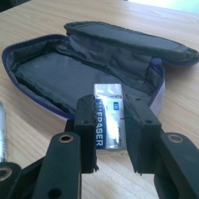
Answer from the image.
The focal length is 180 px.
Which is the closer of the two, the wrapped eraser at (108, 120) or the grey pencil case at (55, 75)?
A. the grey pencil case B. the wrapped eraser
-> B
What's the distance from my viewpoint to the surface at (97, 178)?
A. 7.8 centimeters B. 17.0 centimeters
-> B
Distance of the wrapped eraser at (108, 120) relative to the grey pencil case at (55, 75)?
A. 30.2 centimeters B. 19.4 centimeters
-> B
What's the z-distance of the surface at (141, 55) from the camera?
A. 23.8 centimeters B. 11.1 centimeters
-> A
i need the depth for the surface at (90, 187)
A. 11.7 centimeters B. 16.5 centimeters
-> B
